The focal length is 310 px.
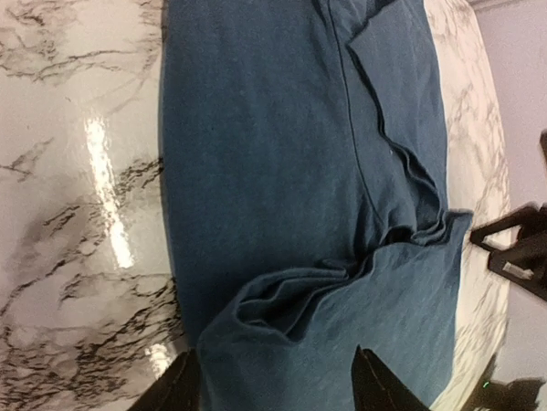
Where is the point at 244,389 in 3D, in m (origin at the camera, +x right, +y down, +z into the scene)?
(-0.015, 0.092, 0.136)

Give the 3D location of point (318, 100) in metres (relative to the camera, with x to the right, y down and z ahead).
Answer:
(0.025, -0.058, 0.163)

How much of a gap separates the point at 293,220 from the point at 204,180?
5.1 centimetres

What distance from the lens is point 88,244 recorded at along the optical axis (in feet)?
0.331

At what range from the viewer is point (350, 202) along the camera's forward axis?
17.6 centimetres

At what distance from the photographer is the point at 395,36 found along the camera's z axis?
0.215 metres

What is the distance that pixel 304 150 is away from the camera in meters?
0.157

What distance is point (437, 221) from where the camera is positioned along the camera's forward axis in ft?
0.770

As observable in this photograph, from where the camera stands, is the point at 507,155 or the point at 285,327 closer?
the point at 285,327

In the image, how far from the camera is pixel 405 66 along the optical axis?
0.222 meters

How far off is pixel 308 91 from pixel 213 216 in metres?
0.085

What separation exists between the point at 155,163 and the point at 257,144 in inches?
1.88

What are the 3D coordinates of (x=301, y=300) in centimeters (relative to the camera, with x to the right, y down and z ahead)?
(1.5, 4.8, 15.3)

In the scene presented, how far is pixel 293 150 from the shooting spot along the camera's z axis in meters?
0.153

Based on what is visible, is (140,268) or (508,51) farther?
(508,51)

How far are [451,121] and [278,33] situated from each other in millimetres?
236

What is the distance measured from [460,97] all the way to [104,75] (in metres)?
0.374

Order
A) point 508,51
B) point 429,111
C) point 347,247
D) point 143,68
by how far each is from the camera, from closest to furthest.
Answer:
point 143,68, point 347,247, point 429,111, point 508,51

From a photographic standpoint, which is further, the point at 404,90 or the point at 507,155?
the point at 507,155

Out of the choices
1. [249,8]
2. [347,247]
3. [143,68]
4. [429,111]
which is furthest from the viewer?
[429,111]

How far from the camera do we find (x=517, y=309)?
0.544 meters

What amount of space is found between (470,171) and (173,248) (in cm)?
35.4

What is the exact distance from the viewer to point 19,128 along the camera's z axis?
84 millimetres
